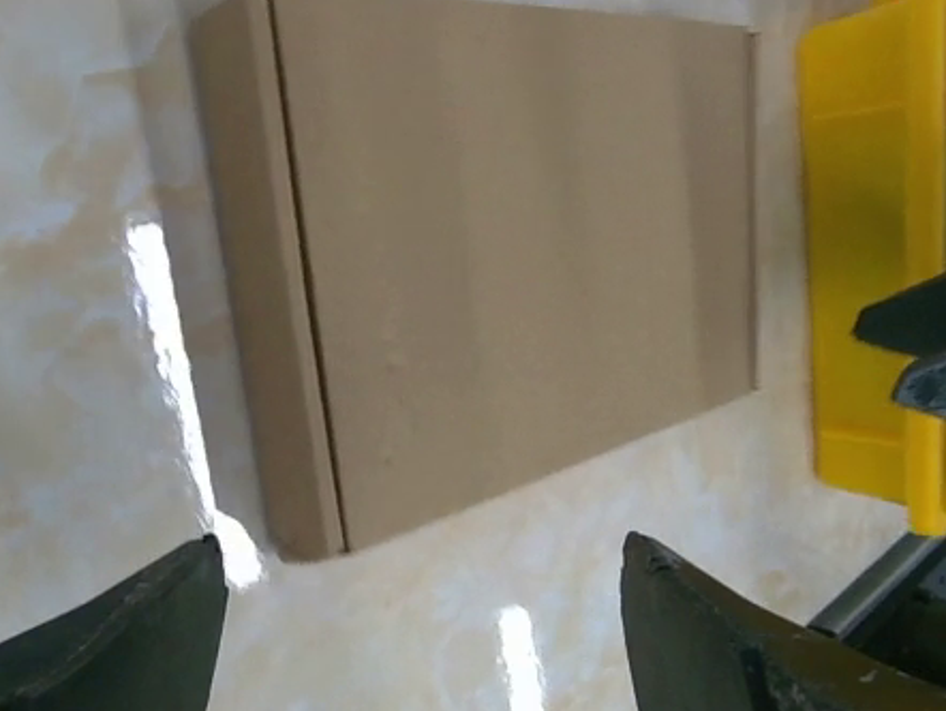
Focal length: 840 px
Question: From the camera's point of view, is the brown box or the yellow tray farther away? Answer in a sentence.
Answer: Of the yellow tray and the brown box, the camera is farther from the yellow tray.

Question: is the brown box thinner than 4 inches across
Answer: No

